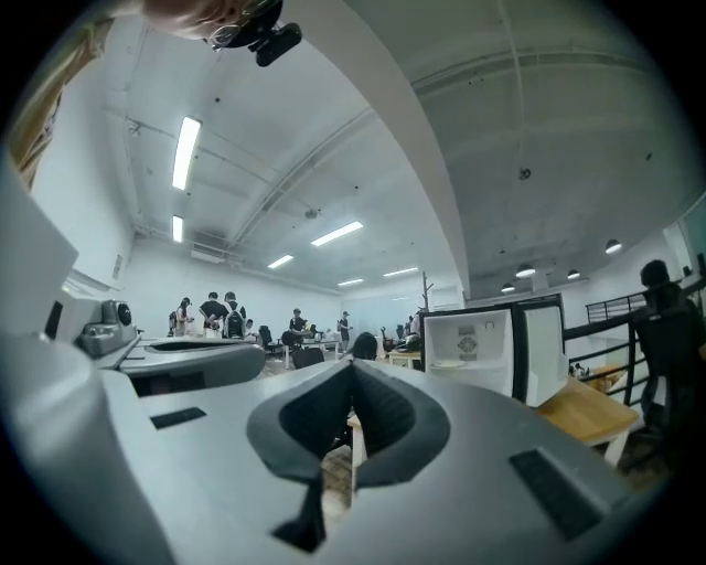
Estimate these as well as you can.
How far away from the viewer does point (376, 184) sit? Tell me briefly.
The estimated depth of point (376, 184) from the camera is 2.673 metres.
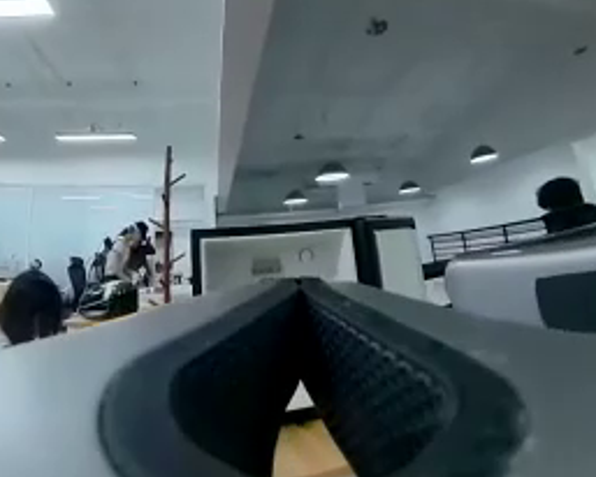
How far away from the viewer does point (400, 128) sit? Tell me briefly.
The estimated depth of point (400, 128) from the camera is 5.118 metres.
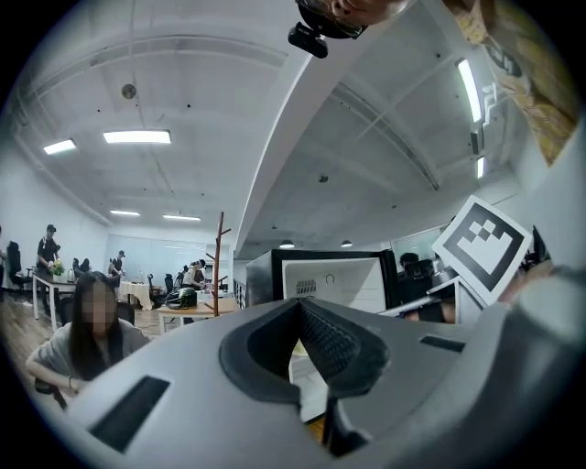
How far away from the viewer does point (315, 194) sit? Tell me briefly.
The estimated depth of point (315, 194) from the camera is 3.537 metres.
